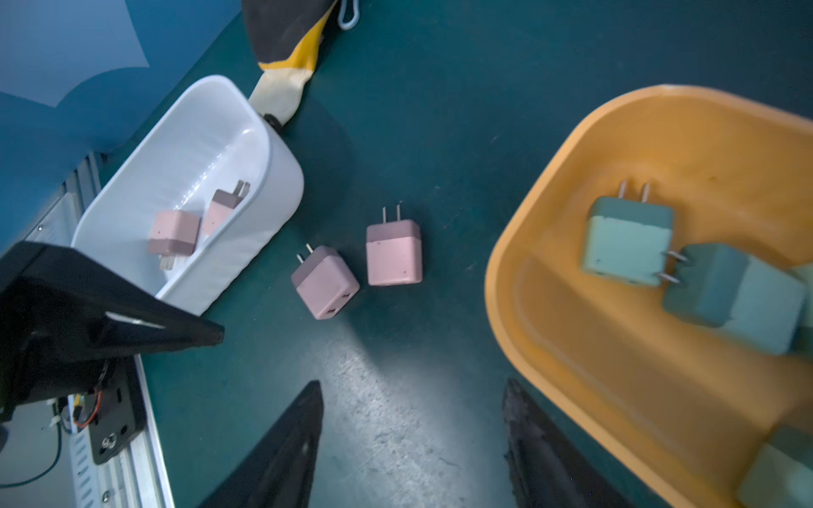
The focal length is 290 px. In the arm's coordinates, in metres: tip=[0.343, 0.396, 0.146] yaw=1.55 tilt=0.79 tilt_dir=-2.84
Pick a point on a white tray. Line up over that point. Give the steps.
White tray: at (207, 131)
Spot straight below the gripper: (466, 362)
Offset right in the image ≈ -0.260 m
Offset up in the image ≈ 0.212 m
Image right, in the arm's axes = (cos(yaw), sin(yaw)) = (cos(1.55), sin(1.55)) = (0.021, 1.000)
Image up, in the arm's axes = (-sin(yaw), cos(yaw)) = (-1.000, 0.021)
Move = offset right * image right + offset up * image up = -0.260 * (0.021, 1.000) + 0.212 * (-1.000, 0.021) = (-0.217, -0.256) m
New position = tip + move = (0.343, 0.396) + (-0.217, -0.256) = (0.126, 0.140) m
Length of the move = sqrt((-0.217)^2 + (-0.256)^2) = 0.336 m
Lined up already (within 0.02 m)? 0.336 >= 0.02, so no
